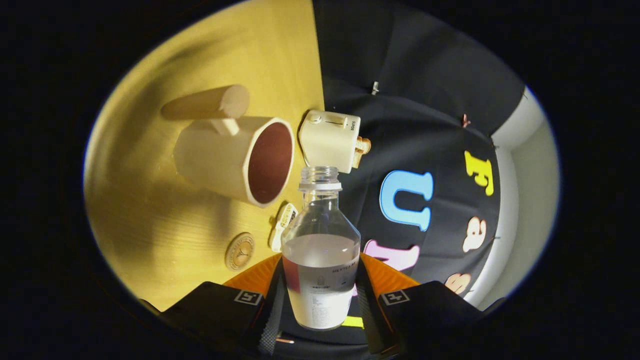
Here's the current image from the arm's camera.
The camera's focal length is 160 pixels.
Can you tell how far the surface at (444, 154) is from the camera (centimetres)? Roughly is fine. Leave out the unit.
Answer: 80
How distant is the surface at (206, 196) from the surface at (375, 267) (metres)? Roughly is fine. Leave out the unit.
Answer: 0.20
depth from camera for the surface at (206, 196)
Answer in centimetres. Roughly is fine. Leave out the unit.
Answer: 17
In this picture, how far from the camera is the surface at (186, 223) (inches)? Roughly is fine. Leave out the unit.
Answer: 5
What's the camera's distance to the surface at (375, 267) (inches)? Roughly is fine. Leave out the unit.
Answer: 4
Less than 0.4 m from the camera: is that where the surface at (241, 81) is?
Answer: yes
